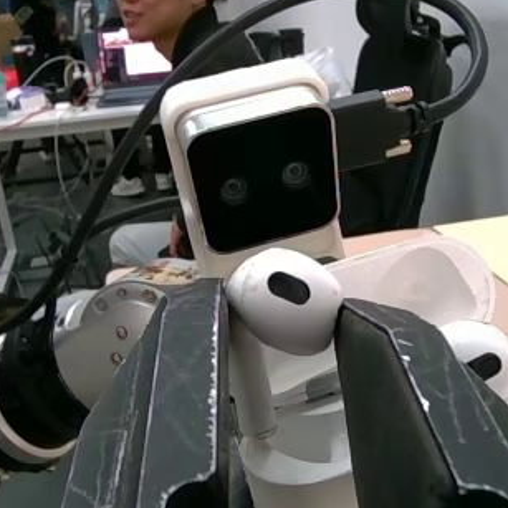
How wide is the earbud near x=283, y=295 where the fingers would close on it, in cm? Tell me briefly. Maybe 1.8 cm.
